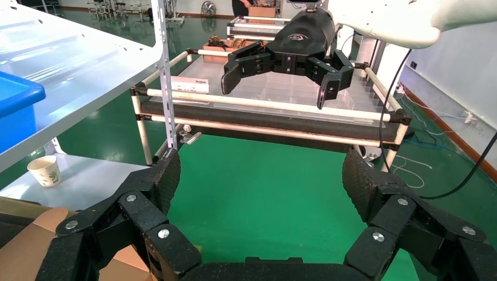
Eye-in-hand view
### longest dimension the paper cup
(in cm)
9.4 cm

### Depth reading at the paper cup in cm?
77.9 cm

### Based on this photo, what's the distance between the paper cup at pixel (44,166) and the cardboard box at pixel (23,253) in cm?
48.2 cm

